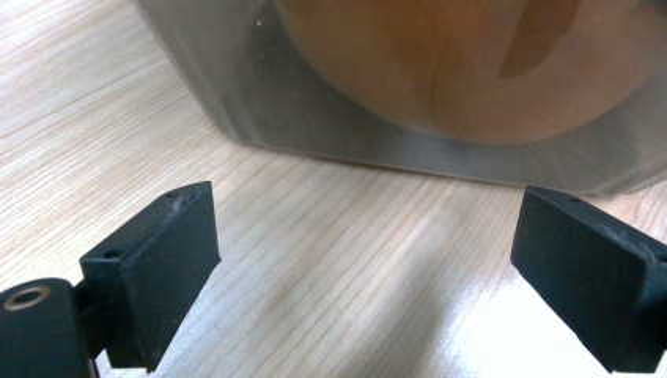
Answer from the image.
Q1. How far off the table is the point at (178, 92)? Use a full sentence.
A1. Relative to the table, the height of the point at (178, 92) is 0 millimeters.

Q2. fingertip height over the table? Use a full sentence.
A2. The fingertips are 26 millimeters off the table.

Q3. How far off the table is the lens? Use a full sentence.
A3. The camera is 128 millimeters above the table.

